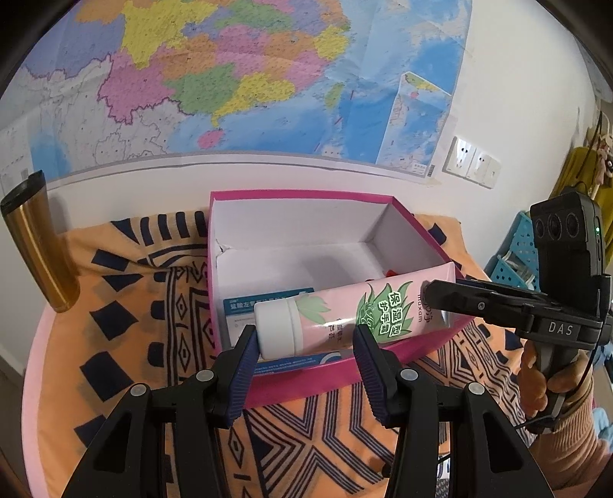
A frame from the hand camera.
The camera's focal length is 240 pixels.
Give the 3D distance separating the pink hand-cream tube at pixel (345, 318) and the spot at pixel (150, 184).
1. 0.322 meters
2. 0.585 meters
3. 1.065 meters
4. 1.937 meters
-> 1. 0.322 meters
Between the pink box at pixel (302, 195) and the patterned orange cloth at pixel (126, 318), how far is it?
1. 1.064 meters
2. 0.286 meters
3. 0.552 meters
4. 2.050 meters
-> 2. 0.286 meters
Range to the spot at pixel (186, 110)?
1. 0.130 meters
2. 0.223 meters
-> 2. 0.223 meters
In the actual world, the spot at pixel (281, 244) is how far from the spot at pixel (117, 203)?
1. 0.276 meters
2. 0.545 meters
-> 1. 0.276 meters
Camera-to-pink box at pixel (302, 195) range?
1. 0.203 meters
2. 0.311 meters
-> 2. 0.311 meters
